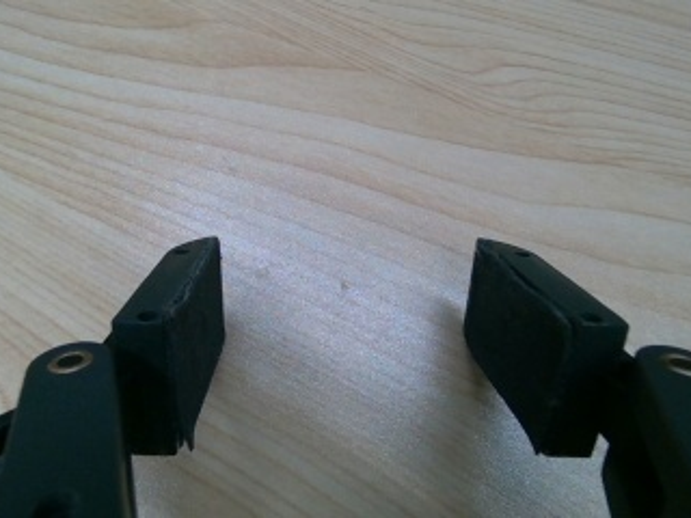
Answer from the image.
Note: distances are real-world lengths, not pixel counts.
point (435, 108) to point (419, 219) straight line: 1.6 inches
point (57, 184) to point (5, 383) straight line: 2.1 inches
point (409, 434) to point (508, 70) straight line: 4.7 inches
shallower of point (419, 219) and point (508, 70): point (419, 219)
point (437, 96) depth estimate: 5.8 inches
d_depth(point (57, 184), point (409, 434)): 1.0 inches
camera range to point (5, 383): 3.8 inches
